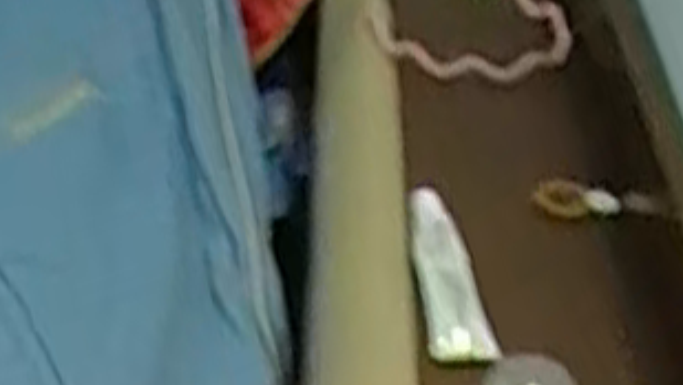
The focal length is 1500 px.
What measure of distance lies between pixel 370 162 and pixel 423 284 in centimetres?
19.9

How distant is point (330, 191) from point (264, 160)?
0.250 metres

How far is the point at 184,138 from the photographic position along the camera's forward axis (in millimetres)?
1151

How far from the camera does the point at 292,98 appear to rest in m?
1.202

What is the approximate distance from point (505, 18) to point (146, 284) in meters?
0.308

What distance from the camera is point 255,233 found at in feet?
3.604

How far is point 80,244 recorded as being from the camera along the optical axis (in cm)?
108.2

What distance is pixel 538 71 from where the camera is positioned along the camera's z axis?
0.948 metres

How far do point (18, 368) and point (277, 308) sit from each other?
0.637 ft

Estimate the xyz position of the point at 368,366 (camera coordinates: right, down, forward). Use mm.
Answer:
(16, 103, 887)

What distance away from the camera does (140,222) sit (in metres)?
1.094

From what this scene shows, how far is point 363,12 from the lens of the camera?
40.31 inches

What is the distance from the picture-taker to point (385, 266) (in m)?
0.901

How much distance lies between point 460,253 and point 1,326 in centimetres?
42.0

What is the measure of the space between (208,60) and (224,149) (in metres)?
0.073

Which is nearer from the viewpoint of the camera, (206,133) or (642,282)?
(642,282)

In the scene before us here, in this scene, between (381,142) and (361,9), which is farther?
(361,9)

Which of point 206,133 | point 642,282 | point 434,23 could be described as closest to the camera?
point 642,282

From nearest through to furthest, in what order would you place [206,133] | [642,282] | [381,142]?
[642,282], [381,142], [206,133]

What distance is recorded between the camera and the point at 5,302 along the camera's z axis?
3.310ft

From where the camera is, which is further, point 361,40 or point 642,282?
point 361,40

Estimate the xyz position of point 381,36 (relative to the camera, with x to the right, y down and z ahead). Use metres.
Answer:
(0.025, -0.099, 0.962)

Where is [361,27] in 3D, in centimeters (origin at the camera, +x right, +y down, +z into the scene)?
(1.3, -10.8, 99.4)
